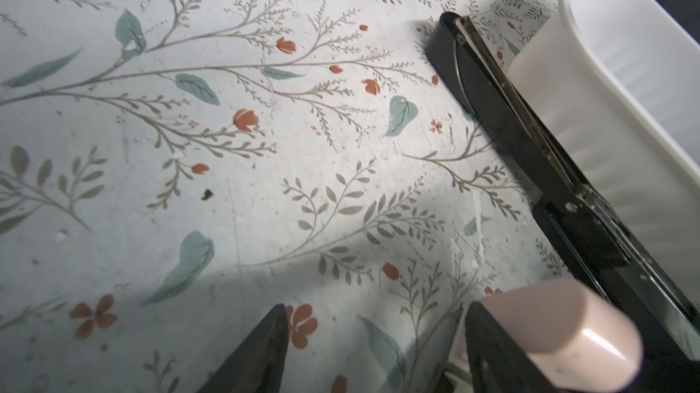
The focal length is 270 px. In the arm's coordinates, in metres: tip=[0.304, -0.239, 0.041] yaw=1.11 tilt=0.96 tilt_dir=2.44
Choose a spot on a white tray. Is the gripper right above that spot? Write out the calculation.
White tray: at (689, 195)
Spot straight below the gripper: (352, 316)
Error right in the picture ≈ 0.179 m
Error up in the picture ≈ 0.055 m
Picture right, in the arm's axes = (cos(yaw), sin(yaw)) = (cos(1.11), sin(1.11)) = (0.445, 0.896)
Picture up, in the arm's axes = (-sin(yaw), cos(yaw)) = (-0.896, 0.445)
Move = error right × picture right + error up × picture up = 0.179 × (0.445, 0.896) + 0.055 × (-0.896, 0.445) = (0.030, 0.185) m
Goal = tip + move = (0.304, -0.239) + (0.030, 0.185) = (0.334, -0.054) m
Length of the move = √(0.030² + 0.185²) = 0.187 m
Lined up (within 0.02 m)? 0.187 ≥ 0.02, so no
